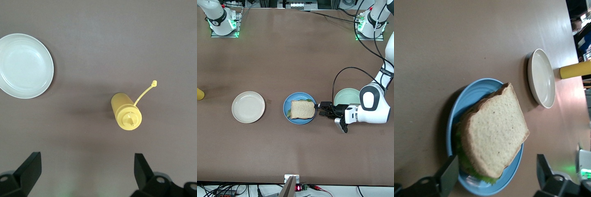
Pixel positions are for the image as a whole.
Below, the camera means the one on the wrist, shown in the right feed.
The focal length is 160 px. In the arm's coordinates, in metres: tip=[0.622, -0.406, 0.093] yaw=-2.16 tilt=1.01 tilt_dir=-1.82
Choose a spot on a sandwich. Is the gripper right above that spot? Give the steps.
Sandwich: at (495, 131)
Where the gripper would land: (438, 154)
Offset right in the picture ≈ 0.062 m
Offset up in the picture ≈ 0.029 m
Picture right, in the arm's axes = (cos(yaw), sin(yaw)) = (cos(-2.16), sin(-2.16)) = (-0.556, -0.831)
Picture up, in the arm's axes = (-sin(yaw), cos(yaw)) = (0.831, -0.556)
Move = offset right × picture right + offset up × picture up = 0.062 × (-0.556, -0.831) + 0.029 × (0.831, -0.556) = (-0.010, -0.068) m
Target = tip + move = (0.622, -0.406) + (-0.010, -0.068) = (0.612, -0.474) m
Length of the move = √((-0.010)² + (-0.068)²) = 0.069 m
Lined up (within 0.02 m)? 0.069 ≥ 0.02, so no
